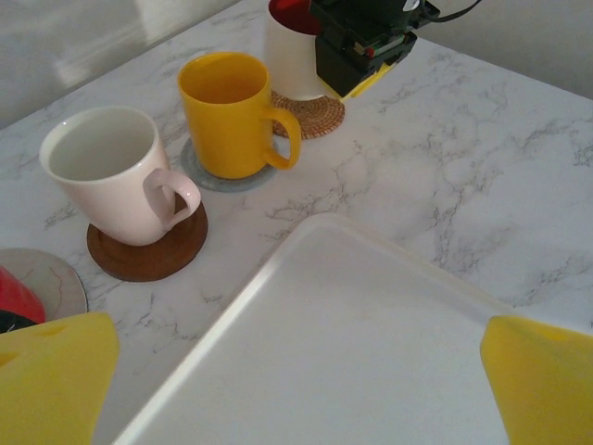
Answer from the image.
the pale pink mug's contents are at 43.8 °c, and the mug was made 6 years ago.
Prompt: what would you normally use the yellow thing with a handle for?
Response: it's normally used for drinking hot drinks like coffee or tea.

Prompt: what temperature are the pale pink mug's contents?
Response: the pale pink mug's contents are at 43.8 °c.

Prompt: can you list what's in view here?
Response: there are some mugs, coasters, a white tray, a marbled surface, yellow gripper fingers and part of another black and yellow device.

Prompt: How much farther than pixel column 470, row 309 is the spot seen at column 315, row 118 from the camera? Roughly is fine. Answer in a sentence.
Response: Seen from the camera, the spot seen at column 315, row 118 lies further off than pixel column 470, row 309 by about 138 mm.

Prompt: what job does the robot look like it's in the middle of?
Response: handling mugs on coasters

